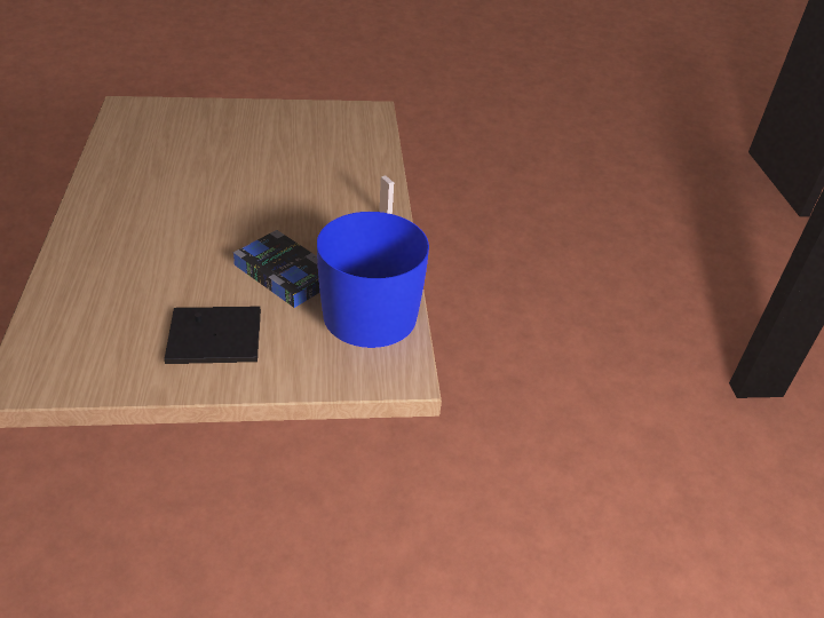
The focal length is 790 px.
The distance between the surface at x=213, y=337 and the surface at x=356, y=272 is 20.4 cm.
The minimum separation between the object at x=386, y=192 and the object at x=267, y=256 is 14.8 cm.
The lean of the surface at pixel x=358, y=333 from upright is 5°.
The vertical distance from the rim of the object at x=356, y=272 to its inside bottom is 11.2 cm.
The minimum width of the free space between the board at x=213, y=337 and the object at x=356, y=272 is 7.7 cm.
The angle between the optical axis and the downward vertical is 49°.
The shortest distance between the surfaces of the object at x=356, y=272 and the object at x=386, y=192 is 14.0 cm.
